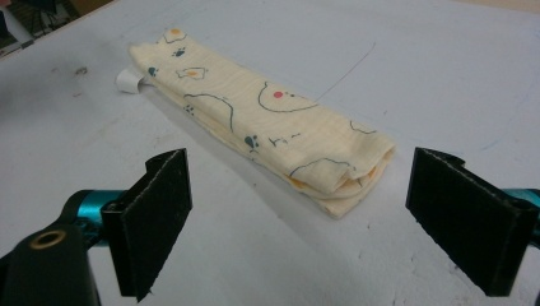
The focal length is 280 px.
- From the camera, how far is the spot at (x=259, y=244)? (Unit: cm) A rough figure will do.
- roughly 17 cm
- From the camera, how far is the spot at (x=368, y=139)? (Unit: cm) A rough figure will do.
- roughly 19 cm
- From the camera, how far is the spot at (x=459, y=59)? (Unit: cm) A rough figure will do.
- roughly 24 cm
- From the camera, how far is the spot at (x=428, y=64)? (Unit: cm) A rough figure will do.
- roughly 25 cm
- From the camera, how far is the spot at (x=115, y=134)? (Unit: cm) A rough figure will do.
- roughly 27 cm
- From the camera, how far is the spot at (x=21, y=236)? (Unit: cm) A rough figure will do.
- roughly 21 cm
